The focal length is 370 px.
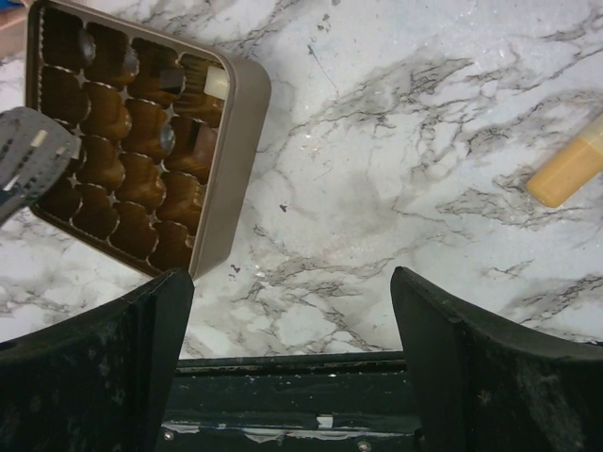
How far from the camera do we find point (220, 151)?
25.6cm

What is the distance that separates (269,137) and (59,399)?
254mm

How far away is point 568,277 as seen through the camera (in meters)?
0.253

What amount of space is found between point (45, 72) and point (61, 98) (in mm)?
21

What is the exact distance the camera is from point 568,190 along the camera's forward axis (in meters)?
0.224

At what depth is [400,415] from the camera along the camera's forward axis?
0.327 meters

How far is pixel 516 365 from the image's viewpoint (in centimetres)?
6.0

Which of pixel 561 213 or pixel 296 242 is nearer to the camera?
pixel 561 213

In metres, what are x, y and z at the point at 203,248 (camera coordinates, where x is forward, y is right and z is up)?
(0.290, -0.079, -0.015)

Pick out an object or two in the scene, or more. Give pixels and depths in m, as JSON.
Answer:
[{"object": "tin", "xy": [230, 180], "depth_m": 0.285}]

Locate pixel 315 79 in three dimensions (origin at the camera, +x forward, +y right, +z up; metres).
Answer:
(0.275, 0.008, 0.111)

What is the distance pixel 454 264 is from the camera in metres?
0.277

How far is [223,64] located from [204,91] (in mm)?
47

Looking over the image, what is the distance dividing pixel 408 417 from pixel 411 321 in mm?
252

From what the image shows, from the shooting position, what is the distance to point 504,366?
0.064m

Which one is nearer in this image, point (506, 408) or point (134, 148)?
point (506, 408)

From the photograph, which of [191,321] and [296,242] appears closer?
[296,242]

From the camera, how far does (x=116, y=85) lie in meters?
0.286
